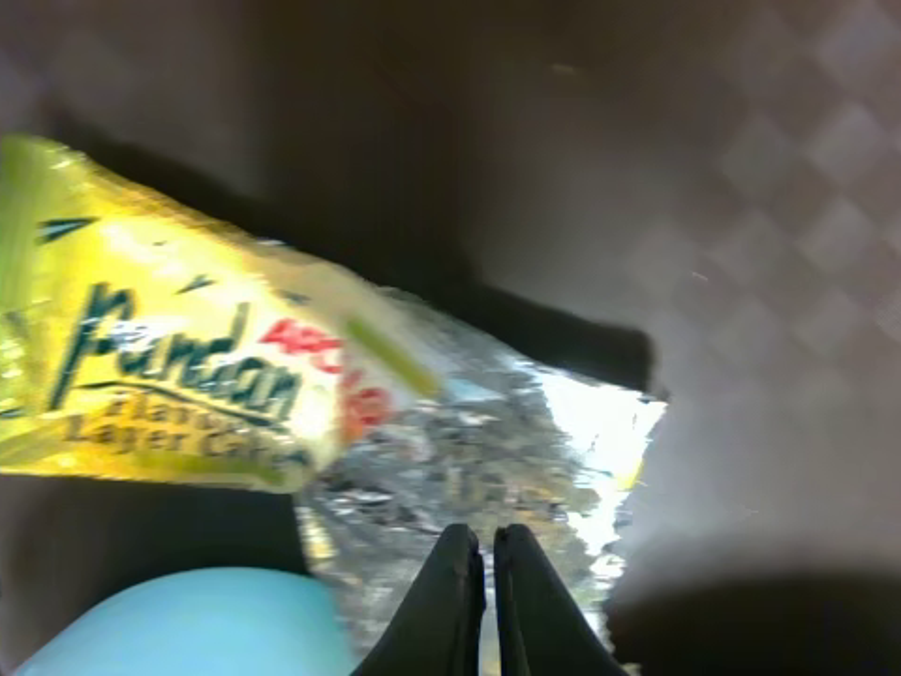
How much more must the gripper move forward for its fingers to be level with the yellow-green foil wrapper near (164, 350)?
approximately 21 millimetres

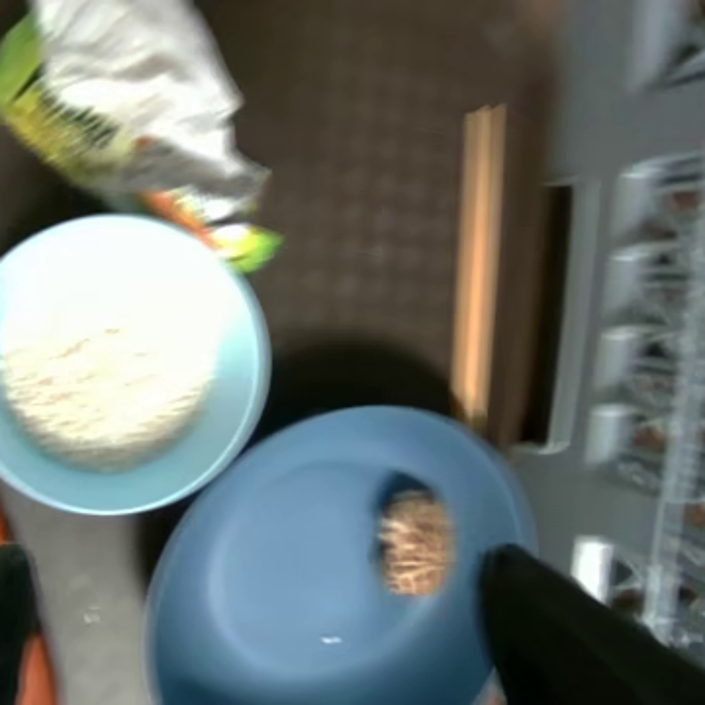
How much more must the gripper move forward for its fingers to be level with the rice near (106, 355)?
approximately 181 millimetres

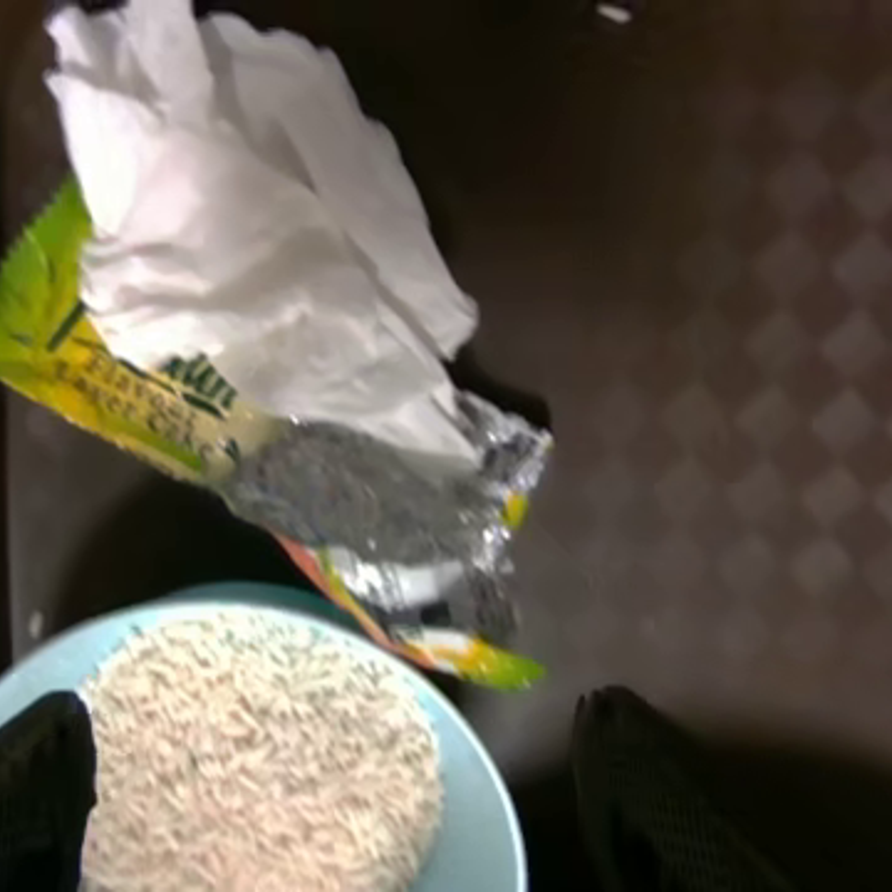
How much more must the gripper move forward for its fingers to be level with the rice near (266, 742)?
approximately 69 millimetres

